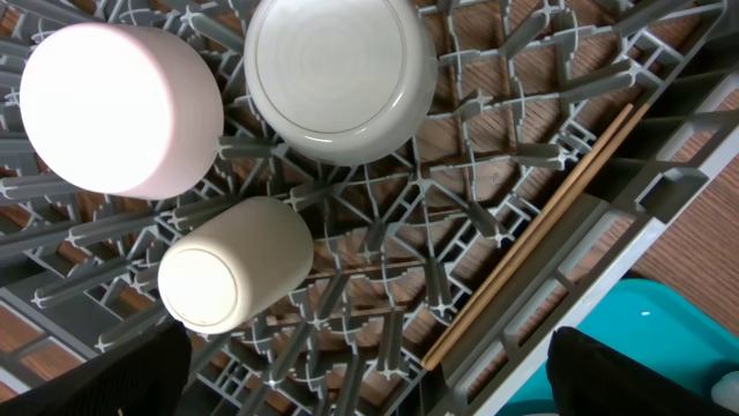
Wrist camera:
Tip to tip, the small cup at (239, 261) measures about 103 millimeters.
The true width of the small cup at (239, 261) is 60 millimeters.
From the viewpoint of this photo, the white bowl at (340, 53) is 198 millimeters away.
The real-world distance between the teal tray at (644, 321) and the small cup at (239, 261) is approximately 309 millimeters.
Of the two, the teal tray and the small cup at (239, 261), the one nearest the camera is the small cup.
